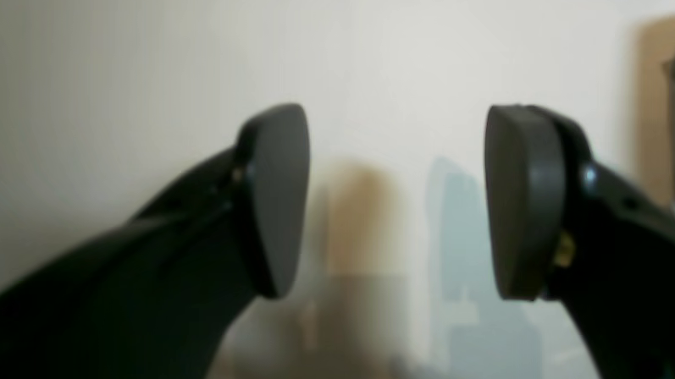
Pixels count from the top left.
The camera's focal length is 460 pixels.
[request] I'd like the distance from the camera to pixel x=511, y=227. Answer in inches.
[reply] approx. 3.5 in
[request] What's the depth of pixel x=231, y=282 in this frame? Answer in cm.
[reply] approx. 9.2 cm
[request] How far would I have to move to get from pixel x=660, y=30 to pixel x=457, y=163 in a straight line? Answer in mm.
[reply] approx. 86 mm
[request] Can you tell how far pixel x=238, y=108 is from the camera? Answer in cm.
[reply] approx. 22.6 cm
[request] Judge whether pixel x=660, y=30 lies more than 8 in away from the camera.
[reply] no
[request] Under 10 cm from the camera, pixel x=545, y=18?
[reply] no
